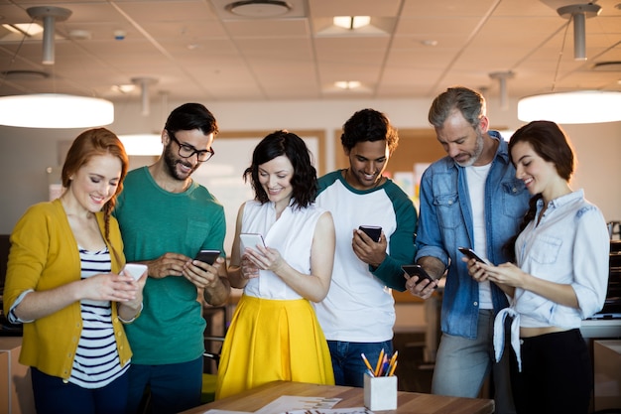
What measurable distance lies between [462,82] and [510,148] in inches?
210

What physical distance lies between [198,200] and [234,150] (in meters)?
6.33

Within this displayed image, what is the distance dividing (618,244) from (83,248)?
8.80ft

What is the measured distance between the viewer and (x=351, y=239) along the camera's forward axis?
2.92 meters

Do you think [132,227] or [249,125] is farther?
[249,125]

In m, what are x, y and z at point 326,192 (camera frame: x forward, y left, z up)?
(2.98, -0.07, 0.06)

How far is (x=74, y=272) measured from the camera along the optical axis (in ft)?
7.34

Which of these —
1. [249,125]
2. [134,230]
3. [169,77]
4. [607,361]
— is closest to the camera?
[134,230]

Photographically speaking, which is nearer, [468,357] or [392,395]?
[392,395]

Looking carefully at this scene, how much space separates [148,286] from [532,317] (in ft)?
4.44

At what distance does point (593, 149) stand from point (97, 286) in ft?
26.2

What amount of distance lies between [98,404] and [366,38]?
412 cm

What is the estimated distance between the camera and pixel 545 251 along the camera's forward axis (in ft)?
7.64

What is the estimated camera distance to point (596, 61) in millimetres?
6520

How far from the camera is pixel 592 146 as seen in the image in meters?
8.82

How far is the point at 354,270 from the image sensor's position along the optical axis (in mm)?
2896

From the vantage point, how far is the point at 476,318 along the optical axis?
106 inches

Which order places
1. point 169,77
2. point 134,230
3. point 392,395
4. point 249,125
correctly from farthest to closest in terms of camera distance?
point 249,125, point 169,77, point 134,230, point 392,395

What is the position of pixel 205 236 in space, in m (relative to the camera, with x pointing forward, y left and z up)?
(2.71, 0.40, -0.11)

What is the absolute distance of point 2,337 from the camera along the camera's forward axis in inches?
153

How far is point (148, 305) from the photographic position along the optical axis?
2578mm

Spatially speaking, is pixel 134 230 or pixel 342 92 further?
pixel 342 92

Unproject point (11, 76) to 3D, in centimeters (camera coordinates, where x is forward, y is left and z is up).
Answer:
(690, 292, 127)
